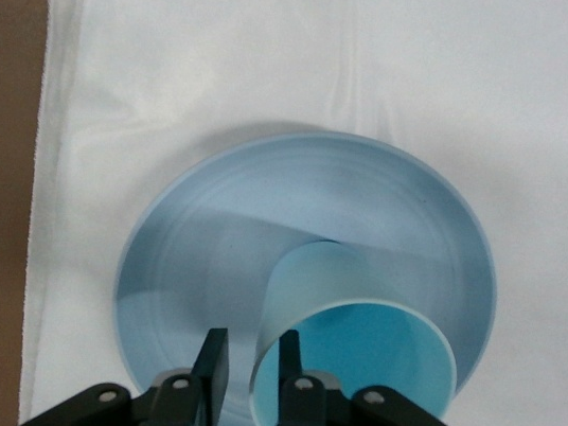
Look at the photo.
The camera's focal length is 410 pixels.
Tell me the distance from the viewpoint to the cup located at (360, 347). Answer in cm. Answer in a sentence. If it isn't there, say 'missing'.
Looking through the camera, the cup located at (360, 347) is about 20.7 centimeters away.
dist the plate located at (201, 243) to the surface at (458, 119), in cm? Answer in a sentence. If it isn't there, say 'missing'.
The surface at (458, 119) lies at a distance from the plate located at (201, 243) of about 14.4 centimeters.
